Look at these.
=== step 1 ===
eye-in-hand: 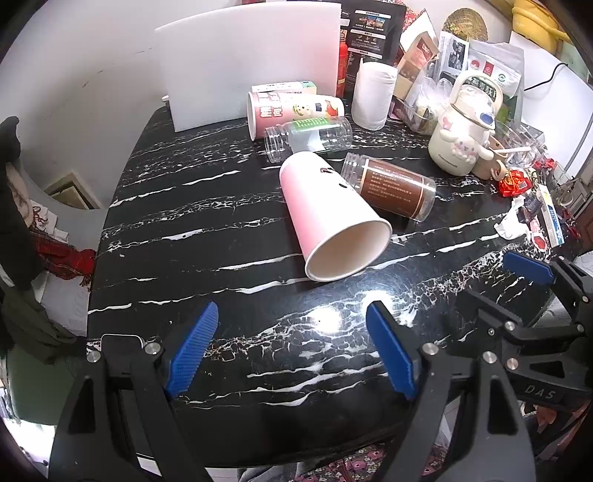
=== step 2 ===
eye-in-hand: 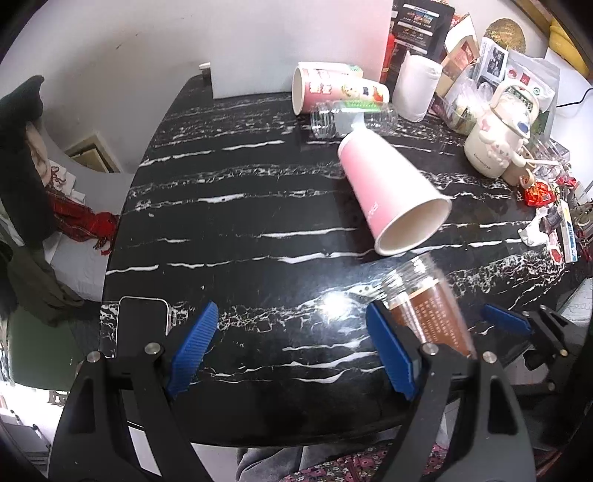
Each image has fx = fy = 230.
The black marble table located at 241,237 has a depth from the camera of 24.5 centimetres.
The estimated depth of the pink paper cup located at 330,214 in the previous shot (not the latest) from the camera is 18.5 centimetres.
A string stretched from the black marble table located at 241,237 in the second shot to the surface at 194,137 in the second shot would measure 22.3 centimetres.
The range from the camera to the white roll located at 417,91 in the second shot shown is 31.6 centimetres.
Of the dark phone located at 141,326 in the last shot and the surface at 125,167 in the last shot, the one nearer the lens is the dark phone located at 141,326 in the last shot.
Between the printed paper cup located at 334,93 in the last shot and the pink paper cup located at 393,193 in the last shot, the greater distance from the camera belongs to the printed paper cup.
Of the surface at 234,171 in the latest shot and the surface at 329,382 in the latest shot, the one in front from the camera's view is the surface at 329,382 in the latest shot.
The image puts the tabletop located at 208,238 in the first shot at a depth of 26.8 centimetres.
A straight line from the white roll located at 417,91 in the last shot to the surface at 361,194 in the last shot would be 30.0 centimetres long.
